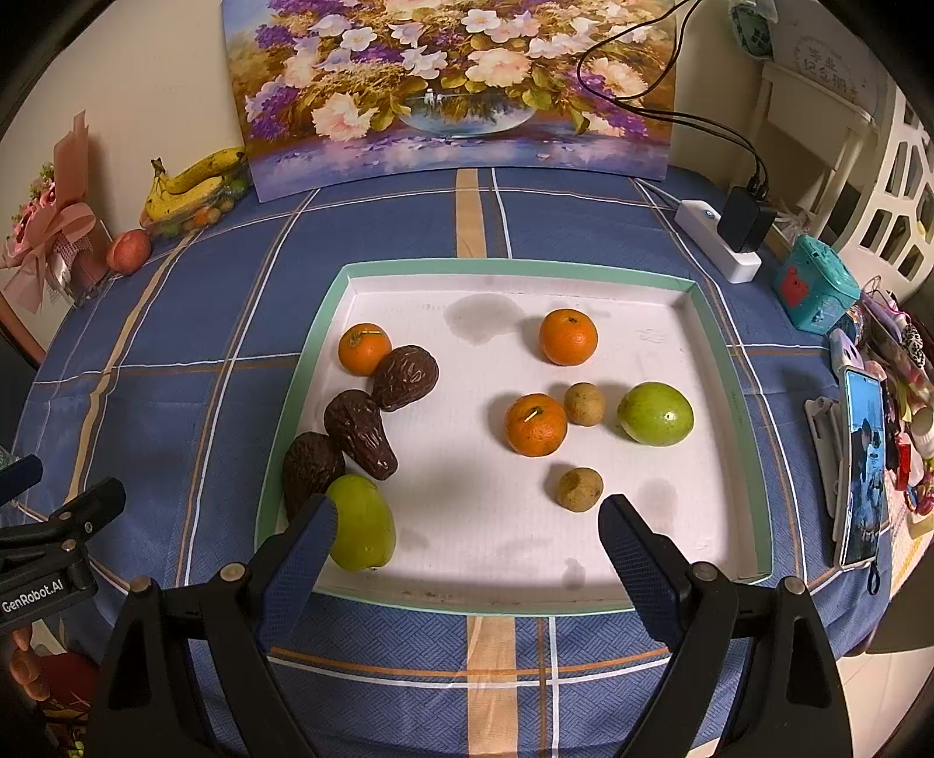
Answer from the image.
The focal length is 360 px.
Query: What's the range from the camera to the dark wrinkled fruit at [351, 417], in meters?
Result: ~0.192 meters
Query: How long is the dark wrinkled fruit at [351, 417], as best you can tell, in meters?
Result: ~0.055 meters
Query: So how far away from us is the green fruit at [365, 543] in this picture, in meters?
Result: ~0.157 meters
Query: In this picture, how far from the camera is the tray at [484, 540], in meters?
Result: ~0.184 meters
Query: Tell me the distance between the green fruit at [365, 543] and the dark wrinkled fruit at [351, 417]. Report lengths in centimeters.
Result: ~7.0 centimeters
